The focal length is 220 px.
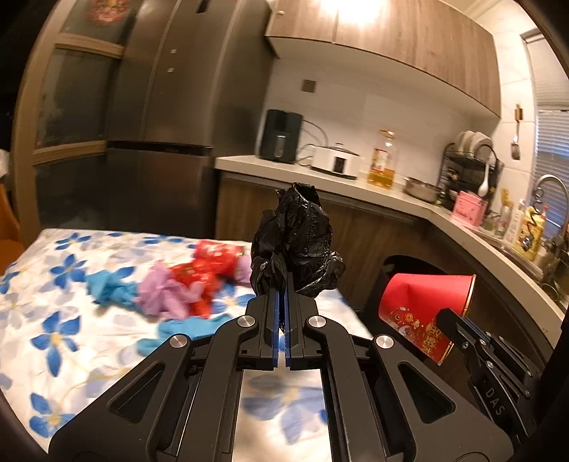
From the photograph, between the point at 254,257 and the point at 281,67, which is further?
the point at 281,67

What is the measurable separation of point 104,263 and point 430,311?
0.490m

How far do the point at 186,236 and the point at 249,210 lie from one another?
31.2cm

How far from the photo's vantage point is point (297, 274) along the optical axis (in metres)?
0.127

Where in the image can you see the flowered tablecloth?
[53, 320]

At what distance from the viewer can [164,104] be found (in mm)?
722

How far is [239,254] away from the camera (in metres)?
0.355

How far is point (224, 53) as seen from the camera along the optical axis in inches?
24.66

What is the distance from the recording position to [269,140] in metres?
1.111

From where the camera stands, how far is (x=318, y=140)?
1.303 metres

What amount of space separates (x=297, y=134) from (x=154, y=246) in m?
1.008

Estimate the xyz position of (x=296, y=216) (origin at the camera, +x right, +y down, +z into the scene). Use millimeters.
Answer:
(8, -6, 127)

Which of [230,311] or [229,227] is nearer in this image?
[230,311]

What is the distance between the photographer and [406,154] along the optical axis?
4.039ft

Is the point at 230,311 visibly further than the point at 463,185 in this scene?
No

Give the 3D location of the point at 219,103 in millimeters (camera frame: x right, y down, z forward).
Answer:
(-255, -500, 757)

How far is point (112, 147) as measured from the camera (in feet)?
2.796

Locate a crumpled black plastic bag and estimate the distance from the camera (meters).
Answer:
(295, 245), 0.126 meters

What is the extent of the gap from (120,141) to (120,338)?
1.077 m
